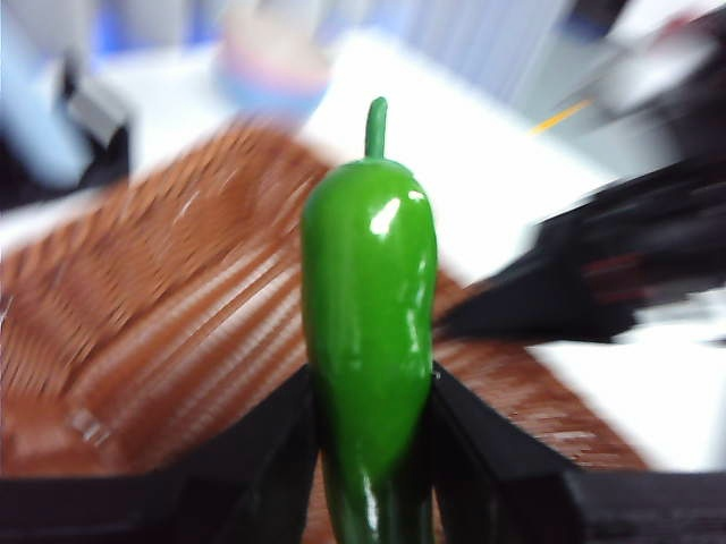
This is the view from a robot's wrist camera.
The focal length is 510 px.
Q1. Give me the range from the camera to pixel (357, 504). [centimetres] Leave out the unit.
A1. 10.4

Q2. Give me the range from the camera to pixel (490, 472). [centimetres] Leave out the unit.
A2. 7.9

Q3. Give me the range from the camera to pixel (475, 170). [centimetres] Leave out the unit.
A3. 73.5

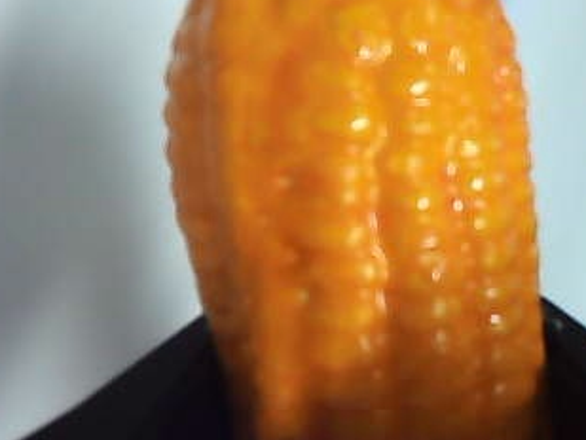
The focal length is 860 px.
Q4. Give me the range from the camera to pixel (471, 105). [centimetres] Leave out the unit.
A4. 9.5

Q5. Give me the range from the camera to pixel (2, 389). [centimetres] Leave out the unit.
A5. 22.1

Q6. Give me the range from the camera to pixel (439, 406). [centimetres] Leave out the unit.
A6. 9.7

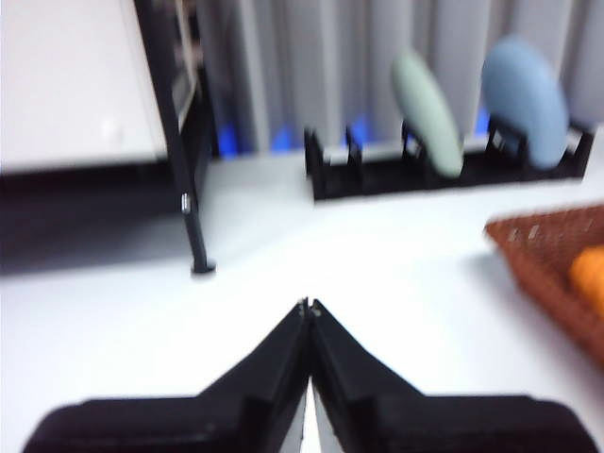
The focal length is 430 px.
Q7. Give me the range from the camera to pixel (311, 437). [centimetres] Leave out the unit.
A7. 30.8

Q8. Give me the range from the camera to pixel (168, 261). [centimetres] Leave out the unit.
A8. 51.0

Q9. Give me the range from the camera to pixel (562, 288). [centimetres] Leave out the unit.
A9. 31.8

